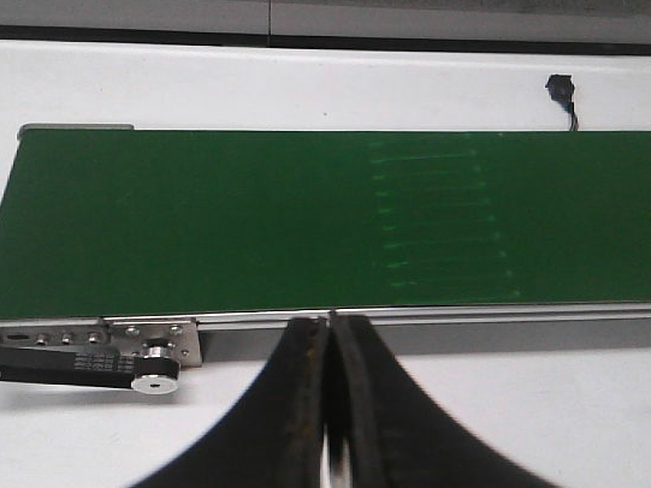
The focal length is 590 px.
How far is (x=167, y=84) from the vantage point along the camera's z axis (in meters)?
0.55

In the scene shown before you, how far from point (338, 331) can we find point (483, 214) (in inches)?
12.35

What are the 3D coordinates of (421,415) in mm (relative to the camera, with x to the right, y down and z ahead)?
(13, 22, 78)

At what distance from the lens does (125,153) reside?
0.41 meters

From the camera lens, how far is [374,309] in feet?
1.17

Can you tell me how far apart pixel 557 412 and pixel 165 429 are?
0.26m

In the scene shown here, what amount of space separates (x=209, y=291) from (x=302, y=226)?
7.4 centimetres

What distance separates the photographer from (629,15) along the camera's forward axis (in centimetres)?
57.6

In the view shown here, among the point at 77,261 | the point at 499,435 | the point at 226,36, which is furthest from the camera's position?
the point at 226,36

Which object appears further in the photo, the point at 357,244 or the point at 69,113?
the point at 69,113

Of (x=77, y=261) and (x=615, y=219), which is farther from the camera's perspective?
(x=615, y=219)

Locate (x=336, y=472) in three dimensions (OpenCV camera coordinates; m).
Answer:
(0.002, 0.040, 0.106)

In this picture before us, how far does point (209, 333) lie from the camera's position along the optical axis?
0.41 meters

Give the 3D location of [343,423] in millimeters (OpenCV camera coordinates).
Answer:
(3, 28, 95)

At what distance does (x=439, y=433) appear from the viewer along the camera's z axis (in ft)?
0.24

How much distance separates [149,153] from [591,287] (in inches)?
12.07

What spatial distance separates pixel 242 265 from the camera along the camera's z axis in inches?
14.46

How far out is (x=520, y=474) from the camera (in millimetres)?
64

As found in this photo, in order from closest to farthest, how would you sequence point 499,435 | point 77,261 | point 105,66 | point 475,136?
point 77,261 < point 499,435 < point 475,136 < point 105,66

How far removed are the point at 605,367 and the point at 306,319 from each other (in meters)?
0.38

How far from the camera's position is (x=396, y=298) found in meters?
0.36

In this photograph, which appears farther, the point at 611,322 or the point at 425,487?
the point at 611,322

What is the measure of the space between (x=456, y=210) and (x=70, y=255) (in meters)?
0.25
